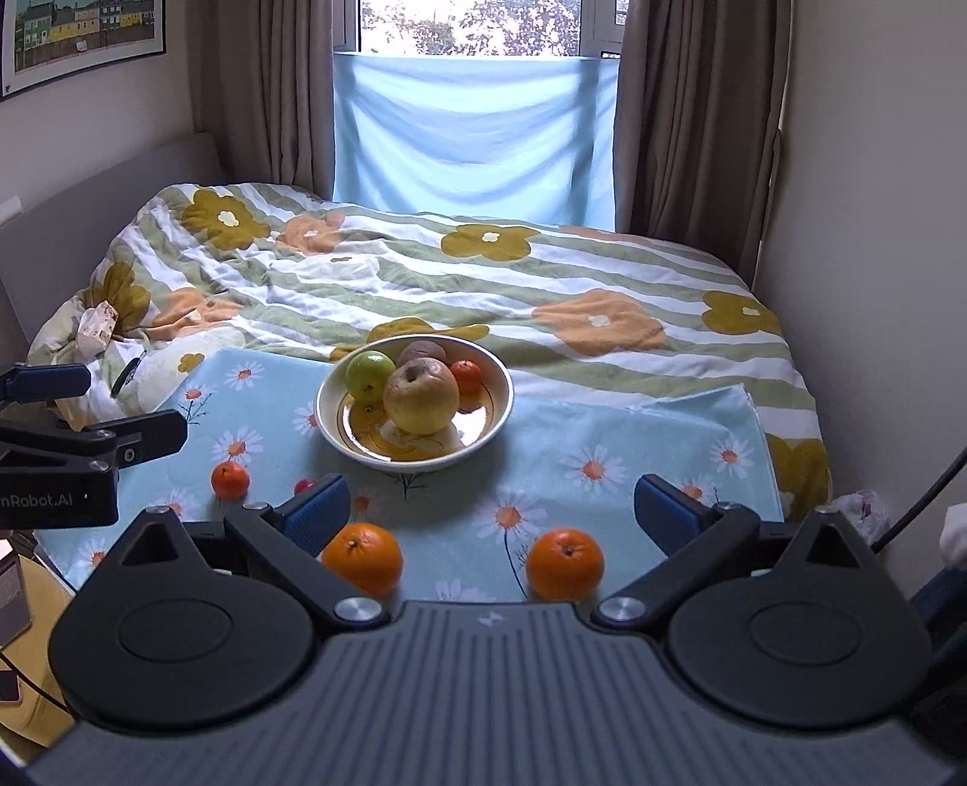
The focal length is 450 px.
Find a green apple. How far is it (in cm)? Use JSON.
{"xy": [369, 373], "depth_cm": 44.0}
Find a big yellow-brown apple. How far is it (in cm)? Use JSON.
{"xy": [422, 396], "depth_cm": 39.5}
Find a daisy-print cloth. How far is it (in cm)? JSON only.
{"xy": [605, 436], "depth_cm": 44.4}
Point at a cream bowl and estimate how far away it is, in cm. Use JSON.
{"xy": [502, 393], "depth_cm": 45.9}
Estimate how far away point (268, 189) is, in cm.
147.1
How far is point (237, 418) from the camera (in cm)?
45.0
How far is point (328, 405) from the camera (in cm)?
44.0
